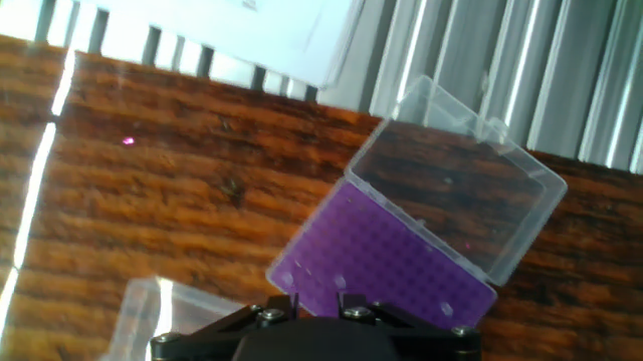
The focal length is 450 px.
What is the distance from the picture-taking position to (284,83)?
32.7 cm

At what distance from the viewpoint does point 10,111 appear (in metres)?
0.325

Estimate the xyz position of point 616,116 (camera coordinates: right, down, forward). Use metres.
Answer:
(0.211, -0.043, 0.330)

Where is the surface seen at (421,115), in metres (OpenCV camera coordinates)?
(0.069, -0.044, 0.326)

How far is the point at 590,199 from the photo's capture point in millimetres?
329

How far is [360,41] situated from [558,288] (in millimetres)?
229

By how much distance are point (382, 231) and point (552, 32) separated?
0.638 feet

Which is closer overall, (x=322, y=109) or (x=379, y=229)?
(x=379, y=229)

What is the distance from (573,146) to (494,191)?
66mm

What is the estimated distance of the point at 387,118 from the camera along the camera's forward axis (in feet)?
1.067

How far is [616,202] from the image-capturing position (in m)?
0.329

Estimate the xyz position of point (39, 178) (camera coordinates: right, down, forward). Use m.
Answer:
(-0.204, 0.002, 0.326)

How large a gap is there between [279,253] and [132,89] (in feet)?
0.518

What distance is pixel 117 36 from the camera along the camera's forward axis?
0.326 m

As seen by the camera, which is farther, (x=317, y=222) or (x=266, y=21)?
(x=266, y=21)

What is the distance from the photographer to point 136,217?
12.86 inches

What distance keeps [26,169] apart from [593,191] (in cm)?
40.7

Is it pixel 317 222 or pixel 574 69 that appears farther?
pixel 574 69

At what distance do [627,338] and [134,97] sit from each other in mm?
397

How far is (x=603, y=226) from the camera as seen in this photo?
0.329 meters

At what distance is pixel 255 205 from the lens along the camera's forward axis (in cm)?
32.8
